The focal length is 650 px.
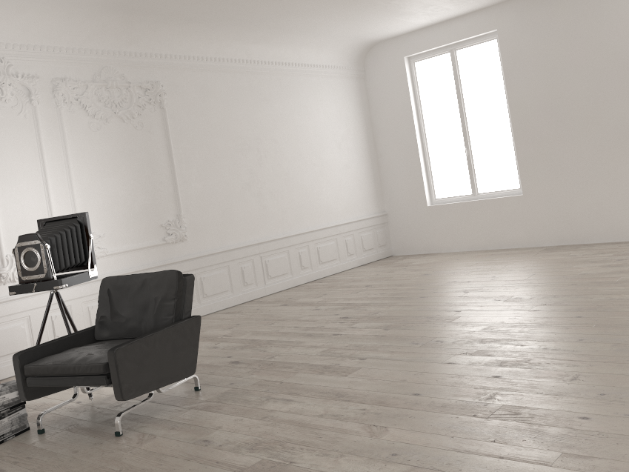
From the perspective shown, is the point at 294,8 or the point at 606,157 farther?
the point at 606,157

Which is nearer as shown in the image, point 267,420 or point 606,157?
point 267,420

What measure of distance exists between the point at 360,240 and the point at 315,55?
321cm

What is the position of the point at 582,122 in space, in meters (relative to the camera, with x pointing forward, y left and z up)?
(9.40, -3.91, 1.65)

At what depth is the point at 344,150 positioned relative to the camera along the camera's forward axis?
36.7 ft

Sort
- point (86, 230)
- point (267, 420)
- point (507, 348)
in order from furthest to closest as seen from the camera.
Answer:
point (86, 230) > point (507, 348) > point (267, 420)

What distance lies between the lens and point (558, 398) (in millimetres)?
3837

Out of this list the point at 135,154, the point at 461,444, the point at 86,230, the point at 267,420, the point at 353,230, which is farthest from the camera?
the point at 353,230

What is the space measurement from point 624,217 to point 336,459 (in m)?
7.31

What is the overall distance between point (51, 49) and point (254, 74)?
3.18 meters

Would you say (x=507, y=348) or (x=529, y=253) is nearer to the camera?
(x=507, y=348)

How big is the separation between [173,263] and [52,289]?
3071 mm

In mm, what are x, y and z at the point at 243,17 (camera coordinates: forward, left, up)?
(8525, 946, 2901)

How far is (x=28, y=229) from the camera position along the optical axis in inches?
277

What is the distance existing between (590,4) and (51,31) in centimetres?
719

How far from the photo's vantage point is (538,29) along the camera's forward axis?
9.57 m

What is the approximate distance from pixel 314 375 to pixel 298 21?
5.76 metres

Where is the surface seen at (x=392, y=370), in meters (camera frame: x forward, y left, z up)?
(4.92, -0.58, -0.99)

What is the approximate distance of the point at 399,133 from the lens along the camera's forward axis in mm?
11470

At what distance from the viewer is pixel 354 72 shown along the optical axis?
37.8 feet

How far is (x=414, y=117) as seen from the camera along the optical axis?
11.3m

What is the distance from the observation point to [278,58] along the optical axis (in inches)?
396

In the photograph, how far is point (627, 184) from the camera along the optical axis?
915 cm
